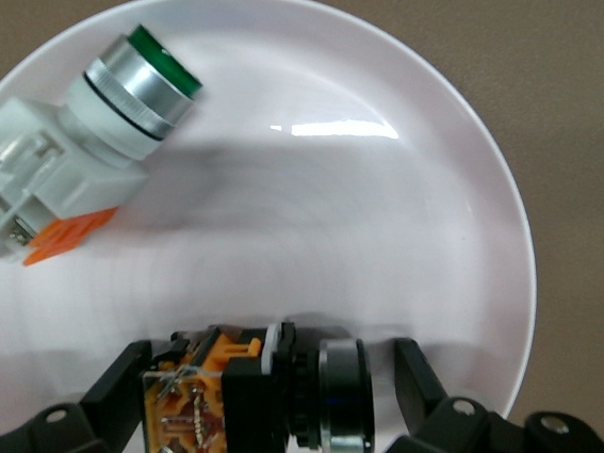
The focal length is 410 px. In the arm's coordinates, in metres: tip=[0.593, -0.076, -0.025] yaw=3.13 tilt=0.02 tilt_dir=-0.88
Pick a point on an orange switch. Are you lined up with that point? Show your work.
Orange switch: pixel (266, 395)
Spot straight below the gripper: (273, 349)
Offset right in the image ≈ 0.001 m
Offset up in the image ≈ 0.008 m (measured parallel to the ground, though from here the point appears below the landing spot)
Image right, in the arm's axes = (cos(yaw), sin(yaw)) = (cos(3.13), sin(3.13)) = (-1.000, 0.012)
Image up, in the arm's axes = (-sin(yaw), cos(yaw)) = (-0.012, -1.000)
Move = offset right × image right + offset up × image up = 0.001 × (-1.000, 0.012) + 0.008 × (-0.012, -1.000) = (-0.001, -0.008) m
Goal = tip + move = (0.593, -0.076) + (-0.001, -0.008) = (0.592, -0.084) m
Distance to move = √((-0.001)² + (-0.008)²) = 0.008 m
Lined up (within 0.02 m)? 0.008 < 0.02, so yes
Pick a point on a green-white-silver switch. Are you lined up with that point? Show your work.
Green-white-silver switch: pixel (85, 164)
Spot straight below the gripper: (273, 349)
Offset right in the image ≈ -0.044 m
Offset up in the image ≈ 0.074 m
Image right, in the arm's axes = (cos(yaw), sin(yaw)) = (cos(3.13), sin(3.13)) = (-1.000, 0.012)
Image up, in the arm's axes = (-sin(yaw), cos(yaw)) = (-0.012, -1.000)
Move = offset right × image right + offset up × image up = -0.044 × (-1.000, 0.012) + 0.074 × (-0.012, -1.000) = (0.043, -0.075) m
Goal = tip + move = (0.593, -0.076) + (0.043, -0.075) = (0.636, -0.151) m
Distance to move = √(0.043² + (-0.075)²) = 0.086 m
Lined up (within 0.02 m)? 0.086 ≥ 0.02, so no
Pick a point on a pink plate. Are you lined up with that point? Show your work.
Pink plate: pixel (384, 208)
Spot straight below the gripper: (273, 349)
Offset right in the image ≈ 0.039 m
Offset up in the image ≈ 0.058 m
Image right, in the arm's axes = (cos(yaw), sin(yaw)) = (cos(3.13), sin(3.13)) = (-1.000, 0.012)
Image up, in the arm's axes = (-sin(yaw), cos(yaw)) = (-0.012, -1.000)
Move = offset right × image right + offset up × image up = 0.039 × (-1.000, 0.012) + 0.058 × (-0.012, -1.000) = (-0.040, -0.058) m
Goal = tip + move = (0.593, -0.076) + (-0.040, -0.058) = (0.553, -0.134) m
Distance to move = √((-0.040)² + (-0.058)²) = 0.070 m
Lined up (within 0.02 m)? 0.070 ≥ 0.02, so no
